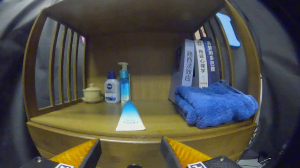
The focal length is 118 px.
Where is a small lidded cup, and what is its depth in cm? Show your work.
Position in the image: (92, 93)
Edges: (83, 92), (103, 92)
Size in the image = 103 - 83 = 20 px
Actual size ≈ 8.2 cm
Distance from the camera = focal length × actual size / size in the image = 118 × 8.2 / 20 = 48.4 cm
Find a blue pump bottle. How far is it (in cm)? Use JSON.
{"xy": [123, 82], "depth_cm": 46.3}
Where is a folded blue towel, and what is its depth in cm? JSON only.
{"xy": [215, 104], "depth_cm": 16.7}
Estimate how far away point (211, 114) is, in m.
0.166
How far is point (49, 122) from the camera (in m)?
0.216
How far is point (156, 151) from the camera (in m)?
0.158
